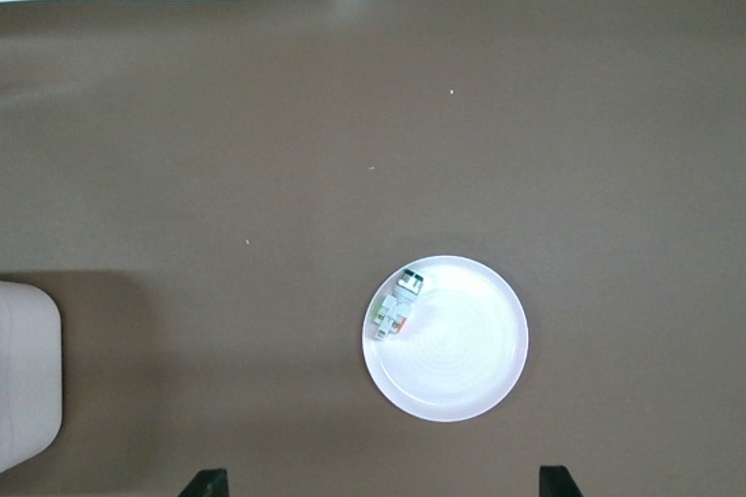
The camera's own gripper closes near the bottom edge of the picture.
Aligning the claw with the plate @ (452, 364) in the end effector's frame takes 5.4 centimeters right and 7.9 centimeters down.
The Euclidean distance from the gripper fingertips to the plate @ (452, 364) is 43.7 centimeters.
